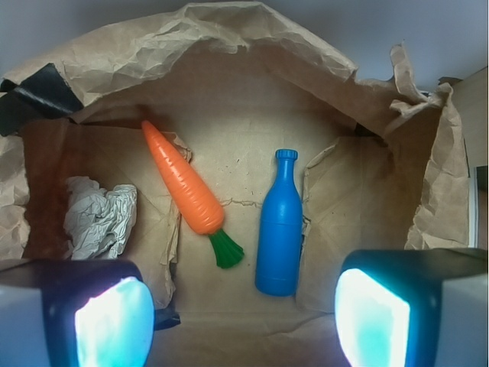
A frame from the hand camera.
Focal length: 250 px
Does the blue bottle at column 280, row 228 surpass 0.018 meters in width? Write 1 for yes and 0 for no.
1
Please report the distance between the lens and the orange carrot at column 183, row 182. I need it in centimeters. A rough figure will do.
18 centimeters
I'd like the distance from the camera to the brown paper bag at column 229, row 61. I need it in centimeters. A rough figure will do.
17 centimeters
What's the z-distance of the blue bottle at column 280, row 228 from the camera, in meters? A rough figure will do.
0.19 meters
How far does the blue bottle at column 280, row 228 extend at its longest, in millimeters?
110 millimeters
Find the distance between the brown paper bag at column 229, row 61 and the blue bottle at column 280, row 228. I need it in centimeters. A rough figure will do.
12 centimeters
